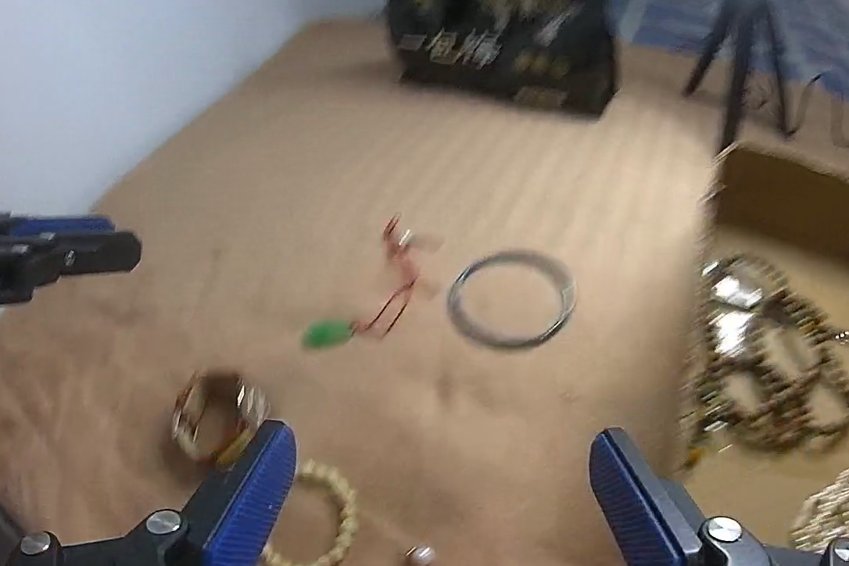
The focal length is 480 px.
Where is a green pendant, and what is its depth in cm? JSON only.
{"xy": [330, 332], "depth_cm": 28.8}
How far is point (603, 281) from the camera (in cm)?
28.2
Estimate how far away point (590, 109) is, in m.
0.40
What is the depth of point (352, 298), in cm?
30.3
